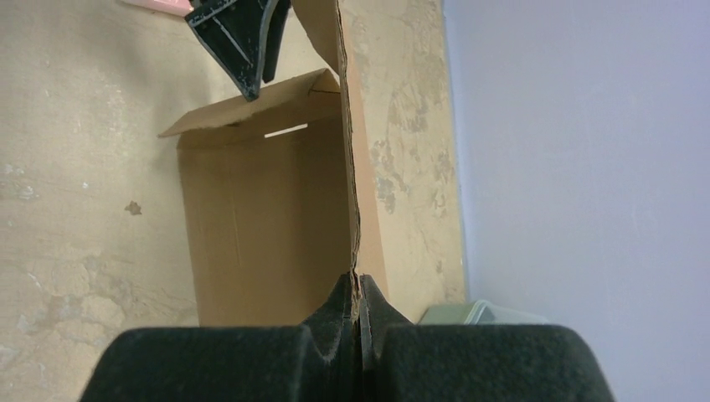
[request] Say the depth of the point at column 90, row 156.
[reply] 0.376 m.
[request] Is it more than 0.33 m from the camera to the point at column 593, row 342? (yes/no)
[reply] Yes.
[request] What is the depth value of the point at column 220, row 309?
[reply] 0.415 m.
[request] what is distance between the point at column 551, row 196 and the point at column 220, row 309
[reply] 0.561 m.
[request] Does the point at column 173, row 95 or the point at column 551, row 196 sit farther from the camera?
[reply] The point at column 551, row 196.
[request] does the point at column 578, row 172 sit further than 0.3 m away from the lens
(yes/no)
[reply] Yes.
